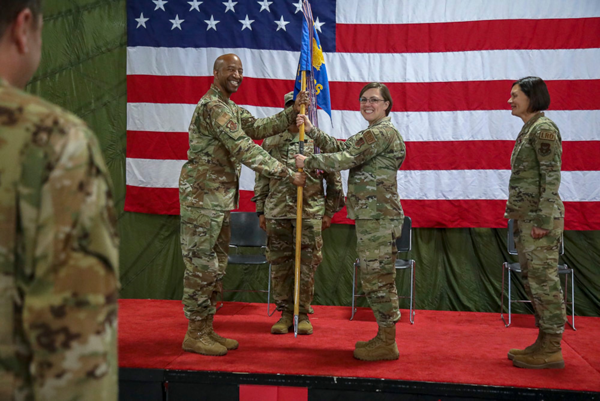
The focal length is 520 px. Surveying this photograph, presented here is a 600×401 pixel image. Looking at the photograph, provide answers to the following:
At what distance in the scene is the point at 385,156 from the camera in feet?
11.2

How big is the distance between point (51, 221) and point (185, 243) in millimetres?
2667

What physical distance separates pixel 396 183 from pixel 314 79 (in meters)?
1.13

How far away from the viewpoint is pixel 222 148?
11.5ft

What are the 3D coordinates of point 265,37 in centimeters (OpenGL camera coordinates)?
(-35, 166, -533)

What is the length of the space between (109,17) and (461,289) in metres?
4.63

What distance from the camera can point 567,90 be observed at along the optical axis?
5.00 meters

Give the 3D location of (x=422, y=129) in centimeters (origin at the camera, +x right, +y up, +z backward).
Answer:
(121, 70, -518)

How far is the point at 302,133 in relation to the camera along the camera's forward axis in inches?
145

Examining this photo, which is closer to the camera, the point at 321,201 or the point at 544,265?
the point at 544,265

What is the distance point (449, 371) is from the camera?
312 cm

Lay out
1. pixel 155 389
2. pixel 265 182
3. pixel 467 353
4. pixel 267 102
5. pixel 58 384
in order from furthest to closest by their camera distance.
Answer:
pixel 267 102 → pixel 265 182 → pixel 467 353 → pixel 155 389 → pixel 58 384

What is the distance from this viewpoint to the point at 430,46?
518 centimetres

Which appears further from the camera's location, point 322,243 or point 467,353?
point 322,243

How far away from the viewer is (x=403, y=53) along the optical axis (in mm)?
5211

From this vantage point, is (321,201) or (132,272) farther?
(132,272)

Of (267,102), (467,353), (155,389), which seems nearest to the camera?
(155,389)

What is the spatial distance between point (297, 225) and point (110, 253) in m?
2.94

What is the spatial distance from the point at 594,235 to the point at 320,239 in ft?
9.37

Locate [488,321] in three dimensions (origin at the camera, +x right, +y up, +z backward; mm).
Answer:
(1733, -1108, -4801)

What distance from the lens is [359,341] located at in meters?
3.77

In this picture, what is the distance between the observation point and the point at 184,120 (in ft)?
17.8

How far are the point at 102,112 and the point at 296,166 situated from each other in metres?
2.94
